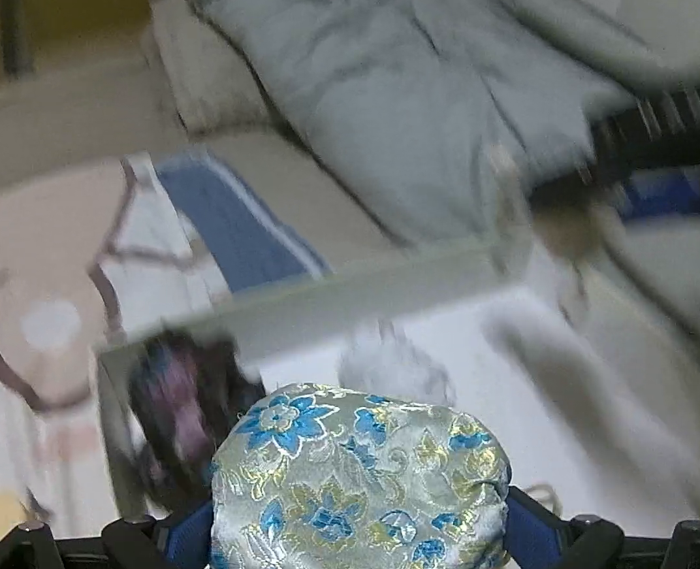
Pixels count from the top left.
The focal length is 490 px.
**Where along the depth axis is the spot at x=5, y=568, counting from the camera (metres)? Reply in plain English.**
In camera coordinates, the spot at x=5, y=568 has a depth of 0.063 metres.

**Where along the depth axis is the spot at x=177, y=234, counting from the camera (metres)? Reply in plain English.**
In camera coordinates, the spot at x=177, y=234 has a depth of 0.379 metres.

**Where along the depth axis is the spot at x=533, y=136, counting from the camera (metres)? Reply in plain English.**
In camera coordinates, the spot at x=533, y=136 has a depth of 0.392 metres.

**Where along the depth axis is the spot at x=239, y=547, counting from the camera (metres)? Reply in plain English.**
In camera coordinates, the spot at x=239, y=547 has a depth of 0.106 metres.

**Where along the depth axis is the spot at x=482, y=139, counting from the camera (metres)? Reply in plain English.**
In camera coordinates, the spot at x=482, y=139 has a depth of 0.418 metres.

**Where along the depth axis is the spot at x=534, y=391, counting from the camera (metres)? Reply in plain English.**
In camera coordinates, the spot at x=534, y=391 has a depth of 0.283 metres.

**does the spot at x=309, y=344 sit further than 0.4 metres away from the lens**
no

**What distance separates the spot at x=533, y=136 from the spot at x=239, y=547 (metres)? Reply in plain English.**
Straight-line distance, the spot at x=533, y=136 to the spot at x=239, y=547: 0.394 metres.

